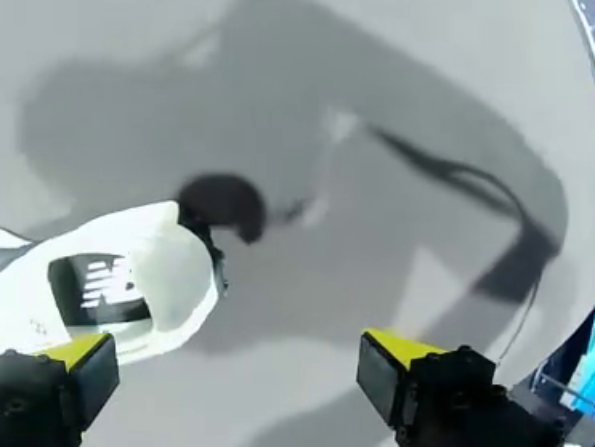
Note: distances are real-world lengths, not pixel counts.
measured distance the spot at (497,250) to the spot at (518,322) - 128 mm
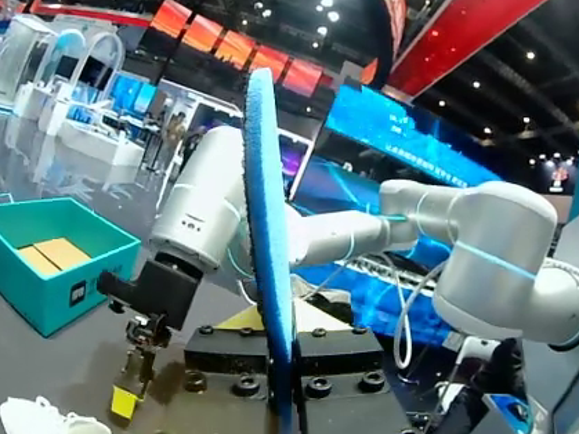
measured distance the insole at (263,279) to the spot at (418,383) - 2614 mm
